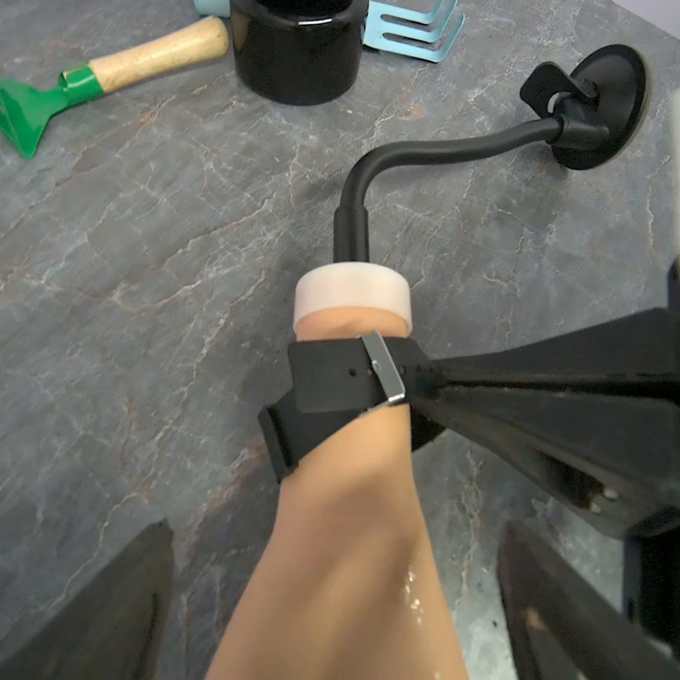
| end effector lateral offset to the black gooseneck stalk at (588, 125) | 15.9 cm right |
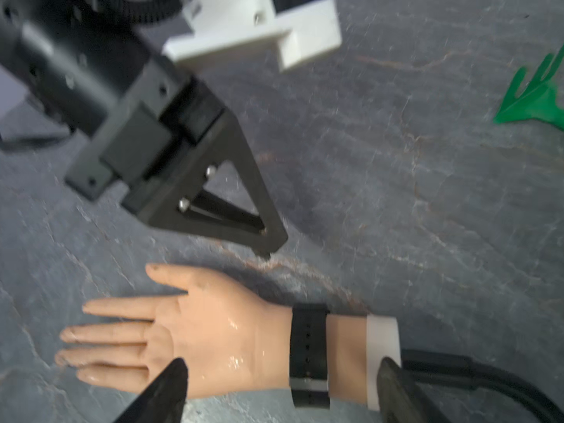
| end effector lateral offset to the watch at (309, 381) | 1.6 cm right |
